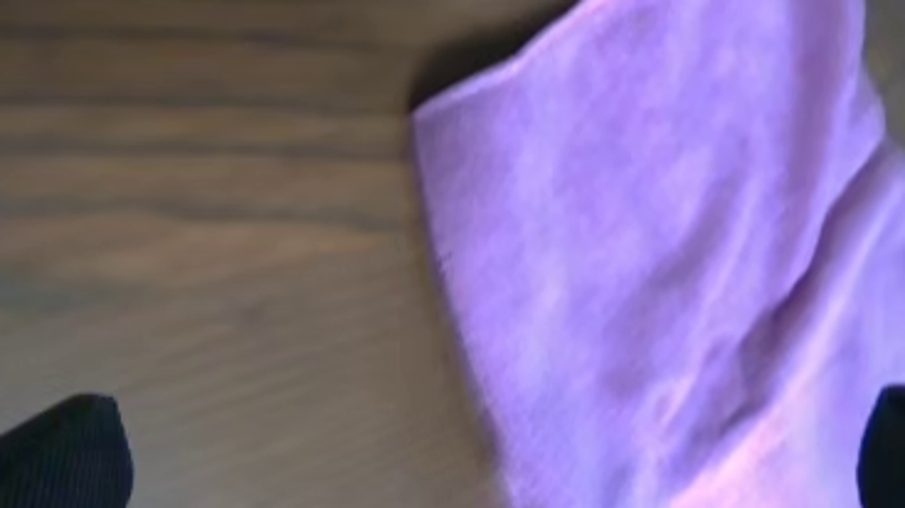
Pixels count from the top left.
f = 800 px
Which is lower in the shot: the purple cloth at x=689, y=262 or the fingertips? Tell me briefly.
The fingertips are lower in the shot.
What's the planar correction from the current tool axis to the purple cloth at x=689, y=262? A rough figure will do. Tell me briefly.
The gripper should go 8 cm right and 10 cm down.
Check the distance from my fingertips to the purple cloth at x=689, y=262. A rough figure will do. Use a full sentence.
From the end effector fingertips to the purple cloth at x=689, y=262 it is 23 cm.
